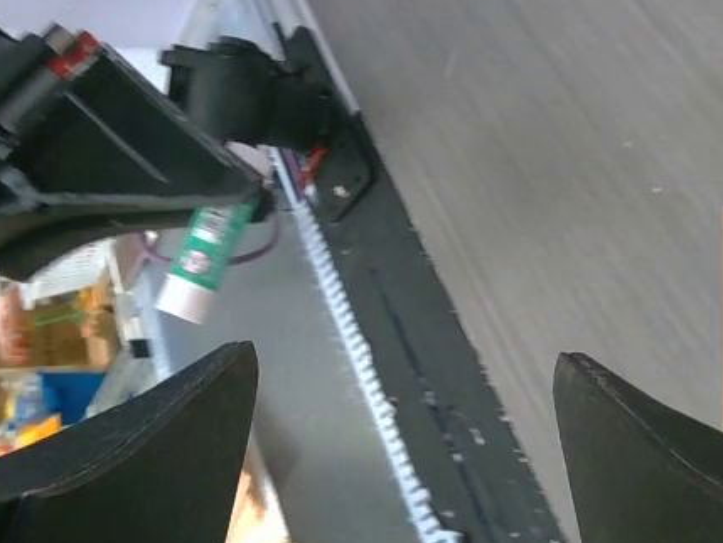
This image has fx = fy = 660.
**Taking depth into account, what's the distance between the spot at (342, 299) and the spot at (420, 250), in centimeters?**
about 10.6 cm

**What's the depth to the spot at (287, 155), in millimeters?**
about 673 mm

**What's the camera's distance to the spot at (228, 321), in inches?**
about 29.8 in

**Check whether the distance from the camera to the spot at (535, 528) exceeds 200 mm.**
yes

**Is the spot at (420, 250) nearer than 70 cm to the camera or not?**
yes

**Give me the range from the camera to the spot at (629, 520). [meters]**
about 0.094 m

